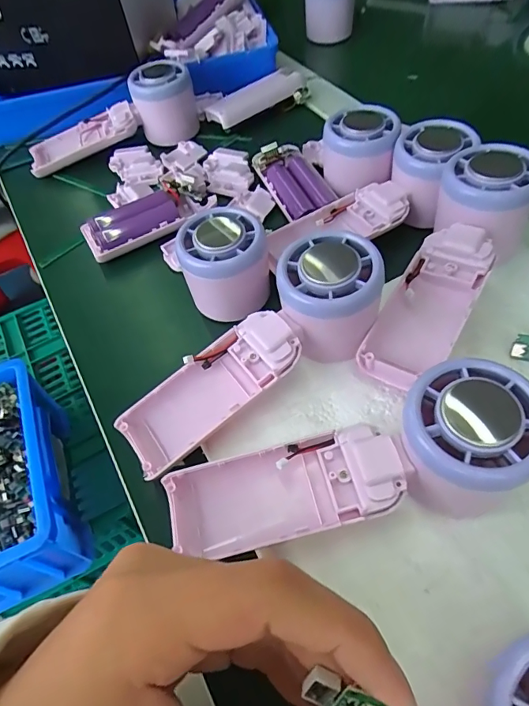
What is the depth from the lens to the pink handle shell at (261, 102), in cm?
43.6
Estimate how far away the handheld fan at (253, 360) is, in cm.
25.1
